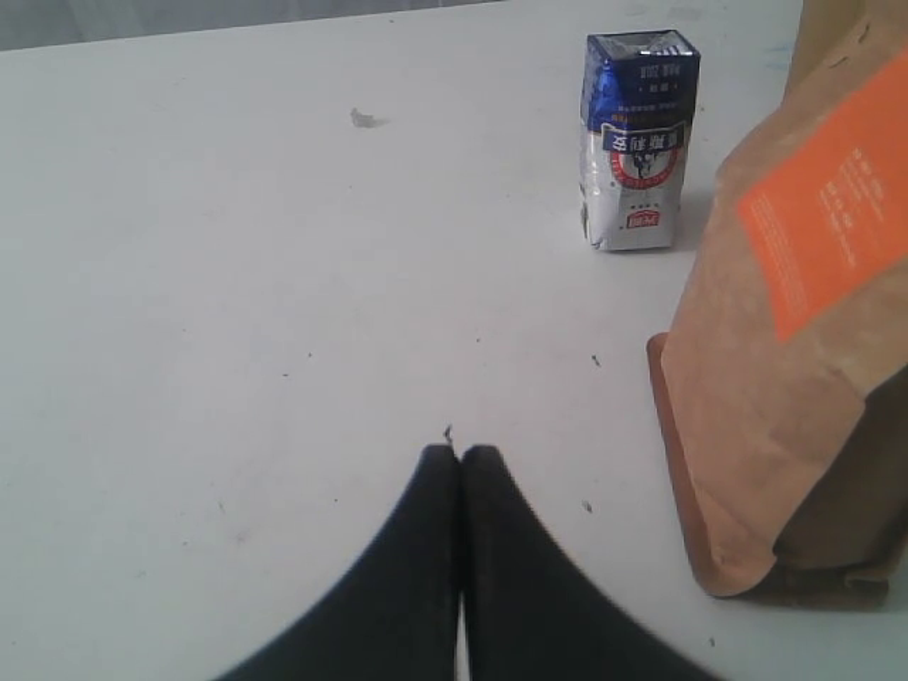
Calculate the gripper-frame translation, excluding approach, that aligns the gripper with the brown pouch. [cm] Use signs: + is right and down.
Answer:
(+8.7, -0.7)
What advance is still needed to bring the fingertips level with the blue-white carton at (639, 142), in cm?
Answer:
22.5
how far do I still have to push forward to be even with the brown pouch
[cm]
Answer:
6.1
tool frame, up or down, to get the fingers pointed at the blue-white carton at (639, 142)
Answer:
up
